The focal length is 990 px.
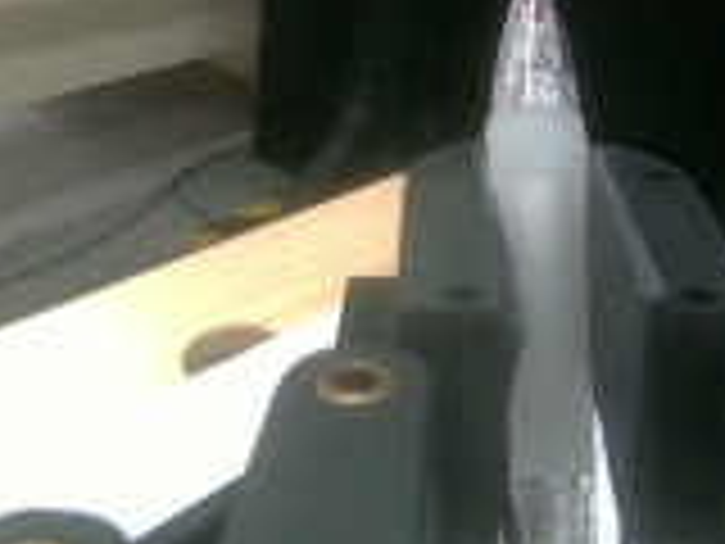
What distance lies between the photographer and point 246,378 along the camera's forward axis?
421 millimetres

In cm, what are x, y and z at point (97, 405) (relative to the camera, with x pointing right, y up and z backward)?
(-11.0, -5.5, -43.2)

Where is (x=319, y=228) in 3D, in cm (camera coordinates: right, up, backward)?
(-2.3, 2.5, -55.8)

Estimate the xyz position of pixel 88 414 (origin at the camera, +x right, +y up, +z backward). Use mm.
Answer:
(-112, -58, -427)

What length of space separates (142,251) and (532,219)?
5.312 feet

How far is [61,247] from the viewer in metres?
1.659

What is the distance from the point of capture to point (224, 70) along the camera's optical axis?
2263 mm

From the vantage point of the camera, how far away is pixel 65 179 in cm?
183.6

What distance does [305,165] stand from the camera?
1.759m

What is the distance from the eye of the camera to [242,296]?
50.1 cm

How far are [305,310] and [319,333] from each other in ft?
0.160

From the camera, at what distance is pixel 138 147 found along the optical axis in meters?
1.950

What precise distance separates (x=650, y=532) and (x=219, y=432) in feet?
1.068

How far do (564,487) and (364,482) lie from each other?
0.112 ft

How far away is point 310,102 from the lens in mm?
1684

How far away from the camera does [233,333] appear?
478 mm
